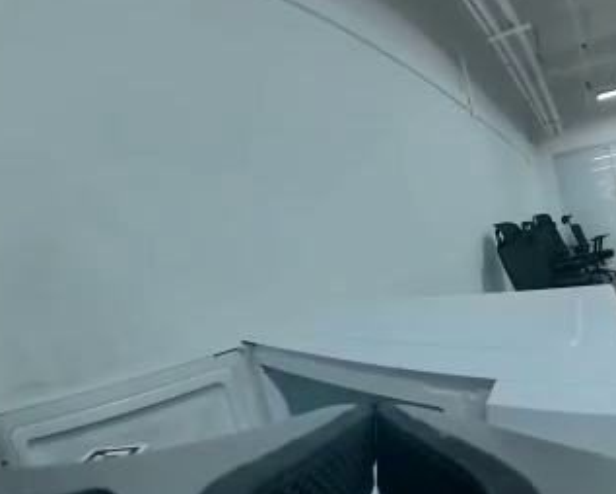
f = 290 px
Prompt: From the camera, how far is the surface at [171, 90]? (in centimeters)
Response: 71.8 centimeters

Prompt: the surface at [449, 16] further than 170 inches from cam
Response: No

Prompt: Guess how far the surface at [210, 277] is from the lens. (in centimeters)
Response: 72.5 centimeters

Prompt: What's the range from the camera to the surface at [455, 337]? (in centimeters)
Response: 23.3 centimeters

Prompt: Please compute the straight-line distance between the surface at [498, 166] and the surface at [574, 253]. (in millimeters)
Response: 2407 millimeters

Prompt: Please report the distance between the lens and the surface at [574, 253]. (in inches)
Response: 123.8 inches

